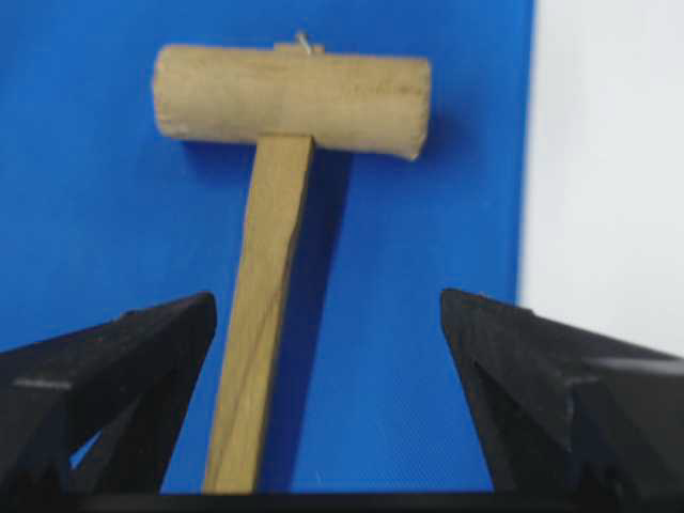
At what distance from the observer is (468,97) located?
0.995ft

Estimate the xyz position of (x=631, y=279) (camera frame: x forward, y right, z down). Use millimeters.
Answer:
(271, 114, 5)

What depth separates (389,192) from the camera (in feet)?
0.942

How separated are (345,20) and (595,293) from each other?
167 mm

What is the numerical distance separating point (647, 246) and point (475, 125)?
0.086 m

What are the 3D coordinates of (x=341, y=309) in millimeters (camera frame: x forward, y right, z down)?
(268, 1, 17)

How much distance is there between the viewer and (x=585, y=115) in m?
0.306

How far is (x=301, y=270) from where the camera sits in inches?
10.73

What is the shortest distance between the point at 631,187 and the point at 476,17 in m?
0.106

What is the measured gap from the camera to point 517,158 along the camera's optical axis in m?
0.294

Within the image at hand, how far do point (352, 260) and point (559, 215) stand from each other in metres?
0.088

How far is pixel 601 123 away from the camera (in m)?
0.304

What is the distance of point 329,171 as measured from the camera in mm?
290

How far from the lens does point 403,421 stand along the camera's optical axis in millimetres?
251

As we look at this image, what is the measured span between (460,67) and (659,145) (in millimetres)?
92

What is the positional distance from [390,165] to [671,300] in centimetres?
12.2

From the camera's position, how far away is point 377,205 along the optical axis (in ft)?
0.936

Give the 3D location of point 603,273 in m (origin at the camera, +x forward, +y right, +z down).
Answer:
(0.273, 0.104, 0.003)
